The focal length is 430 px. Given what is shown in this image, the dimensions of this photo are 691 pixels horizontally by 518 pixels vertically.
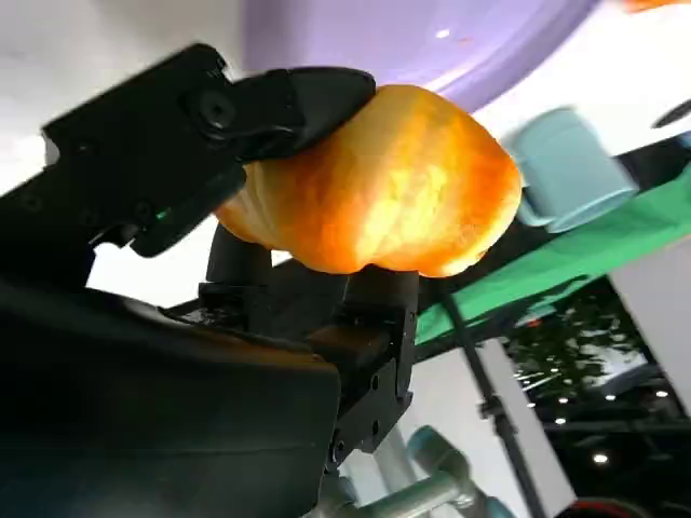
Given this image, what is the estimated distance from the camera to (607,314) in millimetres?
4030

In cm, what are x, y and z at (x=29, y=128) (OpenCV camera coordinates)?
(-15.4, -6.6, 20.5)

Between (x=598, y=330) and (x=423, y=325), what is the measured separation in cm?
404.9

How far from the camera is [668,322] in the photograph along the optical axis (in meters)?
2.330

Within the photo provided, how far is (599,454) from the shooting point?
14.792 feet

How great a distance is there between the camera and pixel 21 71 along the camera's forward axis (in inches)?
7.01

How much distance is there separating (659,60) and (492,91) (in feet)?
0.694

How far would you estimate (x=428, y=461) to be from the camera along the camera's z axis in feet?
4.132

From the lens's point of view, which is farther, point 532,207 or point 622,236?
point 622,236

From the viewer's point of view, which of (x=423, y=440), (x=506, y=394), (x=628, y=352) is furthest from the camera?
(x=628, y=352)

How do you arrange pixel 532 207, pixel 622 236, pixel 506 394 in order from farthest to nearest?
pixel 506 394 → pixel 622 236 → pixel 532 207

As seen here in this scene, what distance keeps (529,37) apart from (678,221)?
79.1cm

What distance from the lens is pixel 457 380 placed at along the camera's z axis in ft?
7.265

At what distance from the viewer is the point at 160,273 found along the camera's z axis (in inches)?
15.81

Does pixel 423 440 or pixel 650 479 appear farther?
pixel 650 479

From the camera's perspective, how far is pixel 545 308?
1463mm

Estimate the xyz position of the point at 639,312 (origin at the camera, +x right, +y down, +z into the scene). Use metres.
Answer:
(1.742, 0.294, 2.482)

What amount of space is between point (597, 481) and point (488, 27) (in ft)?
17.939

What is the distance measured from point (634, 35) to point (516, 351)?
448.8 centimetres

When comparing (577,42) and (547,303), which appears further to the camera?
(547,303)

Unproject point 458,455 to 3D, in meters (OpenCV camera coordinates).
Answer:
(0.333, 0.572, 1.244)

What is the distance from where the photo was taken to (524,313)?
128.4 centimetres

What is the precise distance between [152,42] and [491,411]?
666 mm
